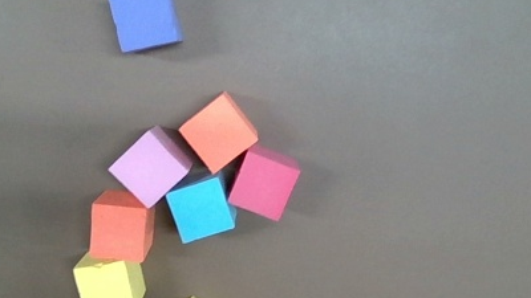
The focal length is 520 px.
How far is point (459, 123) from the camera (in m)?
0.58
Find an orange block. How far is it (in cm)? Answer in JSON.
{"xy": [124, 223], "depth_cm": 55.1}
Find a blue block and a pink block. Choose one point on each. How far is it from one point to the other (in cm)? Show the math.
Blue block: at (141, 9), depth ≈ 50.1 cm
Pink block: at (268, 175), depth ≈ 53.4 cm
Offset in the image plane ≈ 20.5 cm
Depth offset = 53.4 - 50.1 = 3.3 cm
Total distance = √(offset in the image plane² + depth offset²) = √(20.5² + 3.3²) = 20.8 cm
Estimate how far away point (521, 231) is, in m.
0.60
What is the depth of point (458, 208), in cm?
59.8
